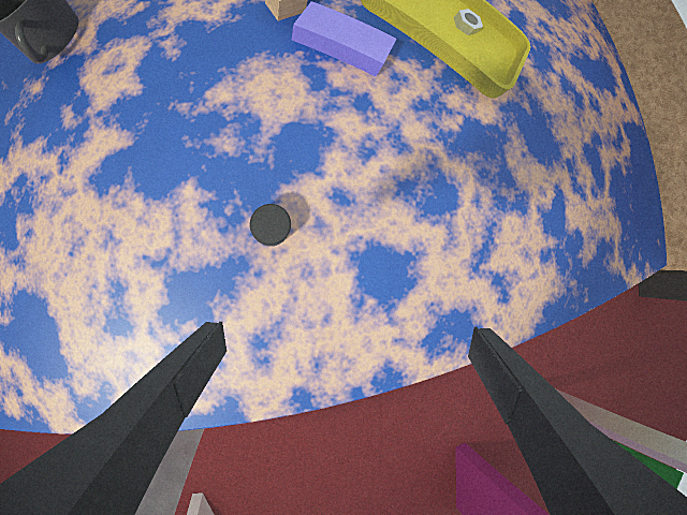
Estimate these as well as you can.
Going straight from the spot at pixel <356, 78> to the block near <342, 38> covers 4.7 cm.
In this image, the depth of the cylinder near <271, 224> is roughly 25.1 cm.
Between the block near <342, 38> and the nut near <465, 25>, the one closer to the camera is the block.
Measured in 3D, the distance from the spot at pixel <466, 265> to the nut near <465, 25> is 30.2 cm.
From where the picture was taken, the tray near <482, 45> is about 32.9 cm away.
Behind the spot at pixel <279, 285>, at a greater camera distance, sits the spot at pixel <571, 200>, by 7.9 cm.
